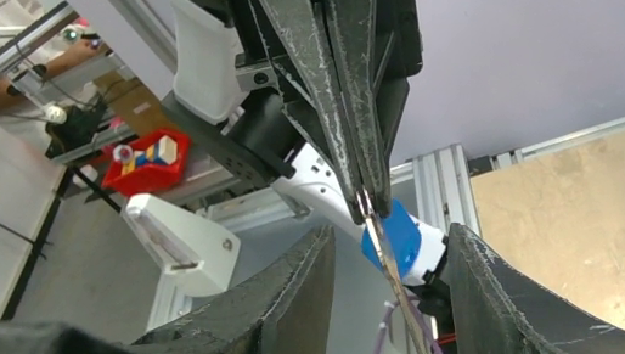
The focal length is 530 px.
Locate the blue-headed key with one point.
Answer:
(384, 236)

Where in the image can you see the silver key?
[400, 299]

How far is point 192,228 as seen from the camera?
34.77 inches

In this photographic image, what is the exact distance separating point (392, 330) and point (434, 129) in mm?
328

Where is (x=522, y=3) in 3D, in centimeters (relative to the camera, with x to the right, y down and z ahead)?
(28.2, -23.5, 67.4)

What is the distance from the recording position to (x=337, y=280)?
82.2cm

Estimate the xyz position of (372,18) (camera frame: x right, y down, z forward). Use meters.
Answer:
(0.019, -0.049, 0.164)

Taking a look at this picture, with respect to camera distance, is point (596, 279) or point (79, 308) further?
point (79, 308)

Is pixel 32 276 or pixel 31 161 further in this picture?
pixel 31 161

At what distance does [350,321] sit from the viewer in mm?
763

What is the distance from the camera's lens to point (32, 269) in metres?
2.77

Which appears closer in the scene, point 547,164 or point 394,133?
point 394,133

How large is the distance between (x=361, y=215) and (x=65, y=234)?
9.838 feet

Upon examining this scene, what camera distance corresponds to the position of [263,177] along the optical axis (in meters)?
0.54

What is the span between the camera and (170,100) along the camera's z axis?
0.51 metres

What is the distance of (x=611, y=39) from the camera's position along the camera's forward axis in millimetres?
695

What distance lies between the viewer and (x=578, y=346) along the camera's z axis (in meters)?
0.06

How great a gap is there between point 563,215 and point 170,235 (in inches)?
22.95

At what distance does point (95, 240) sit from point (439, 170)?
223.1cm
